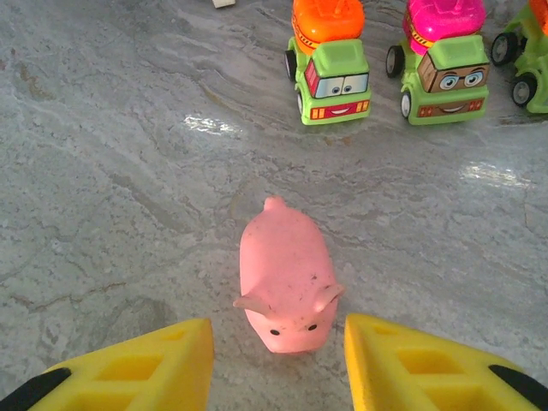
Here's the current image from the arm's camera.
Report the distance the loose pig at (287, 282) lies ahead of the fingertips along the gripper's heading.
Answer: about 1.1 cm
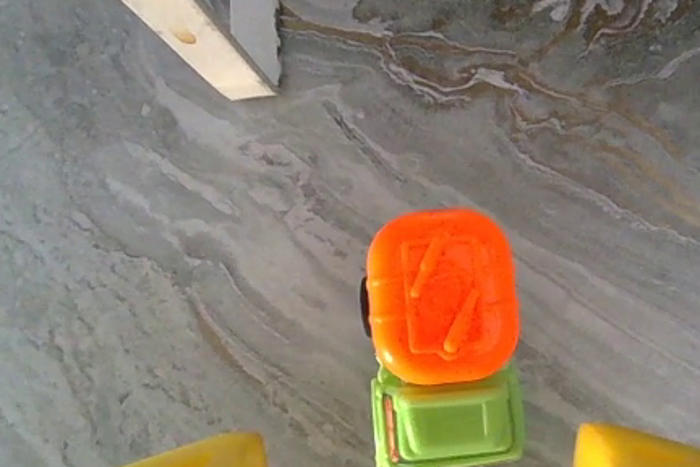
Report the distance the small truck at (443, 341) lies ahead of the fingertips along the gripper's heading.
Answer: about 1.5 cm
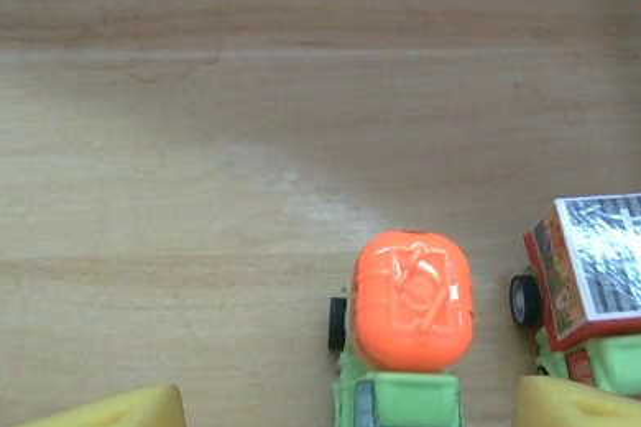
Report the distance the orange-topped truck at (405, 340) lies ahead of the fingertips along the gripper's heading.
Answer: about 3.3 cm
